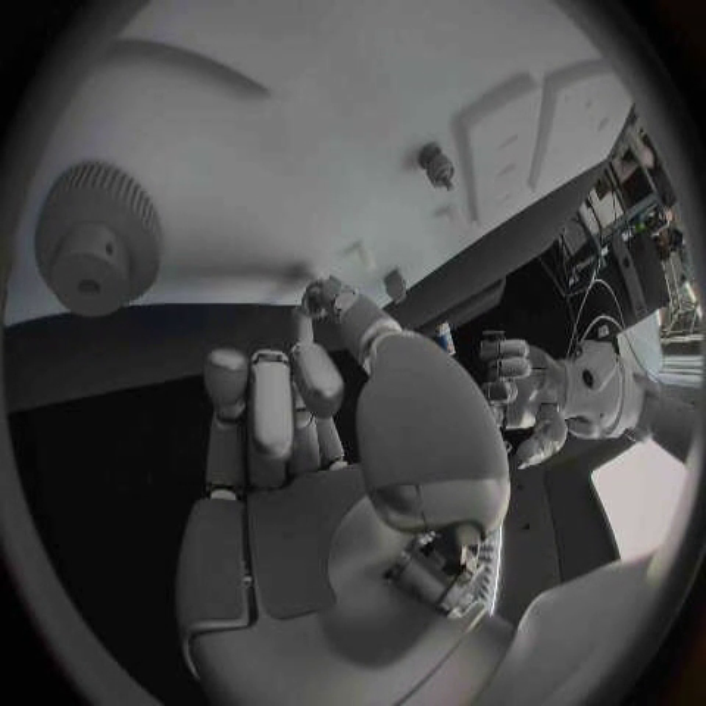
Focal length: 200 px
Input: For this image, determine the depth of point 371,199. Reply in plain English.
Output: The camera is separated from point 371,199 by 0.098 m.
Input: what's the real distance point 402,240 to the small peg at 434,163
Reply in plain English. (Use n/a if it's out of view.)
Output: The straight-line distance between point 402,240 and the small peg at 434,163 is 0.074 m.
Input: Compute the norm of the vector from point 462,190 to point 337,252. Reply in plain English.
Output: The straight-line distance between point 462,190 and point 337,252 is 0.099 m.
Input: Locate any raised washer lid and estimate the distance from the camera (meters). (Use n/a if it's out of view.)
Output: n/a
